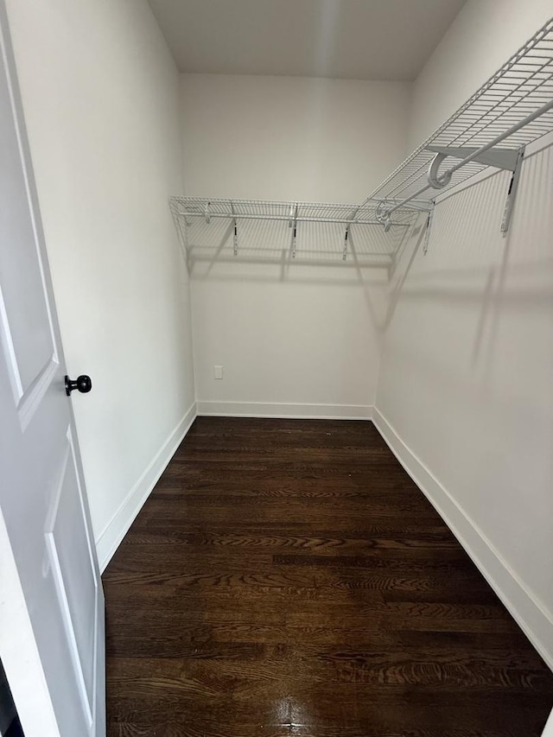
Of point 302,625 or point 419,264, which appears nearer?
point 302,625

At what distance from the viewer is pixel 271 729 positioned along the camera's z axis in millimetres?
921

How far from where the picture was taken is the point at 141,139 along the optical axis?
165 cm

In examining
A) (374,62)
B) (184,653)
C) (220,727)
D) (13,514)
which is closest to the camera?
(13,514)

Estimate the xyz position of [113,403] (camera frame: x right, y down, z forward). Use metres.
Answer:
(-0.75, 0.16, 1.46)

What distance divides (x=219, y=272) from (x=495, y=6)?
2.01 meters

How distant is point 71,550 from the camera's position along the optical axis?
79 cm

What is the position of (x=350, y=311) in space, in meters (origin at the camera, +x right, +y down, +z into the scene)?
(0.62, -0.48, 2.64)

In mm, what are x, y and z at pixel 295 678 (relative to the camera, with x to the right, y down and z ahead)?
(63, 1009, 1032)

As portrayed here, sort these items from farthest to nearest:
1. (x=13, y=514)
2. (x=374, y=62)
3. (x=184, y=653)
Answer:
(x=374, y=62)
(x=184, y=653)
(x=13, y=514)

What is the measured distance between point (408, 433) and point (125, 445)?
1.78 m

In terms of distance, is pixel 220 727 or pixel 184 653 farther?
pixel 184 653

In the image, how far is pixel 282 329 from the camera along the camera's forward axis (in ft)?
8.80

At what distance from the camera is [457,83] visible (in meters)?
1.70

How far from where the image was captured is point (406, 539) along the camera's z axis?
159 centimetres

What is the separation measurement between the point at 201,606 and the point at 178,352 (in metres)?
1.58

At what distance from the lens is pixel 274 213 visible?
2.47 metres

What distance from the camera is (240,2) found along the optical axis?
5.29 feet

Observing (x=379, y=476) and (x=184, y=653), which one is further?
(x=379, y=476)

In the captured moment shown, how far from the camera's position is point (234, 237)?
2.46 metres

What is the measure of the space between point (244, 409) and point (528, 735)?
2313mm

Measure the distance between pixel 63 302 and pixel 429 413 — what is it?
1.94 meters

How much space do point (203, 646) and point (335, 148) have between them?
2933 millimetres
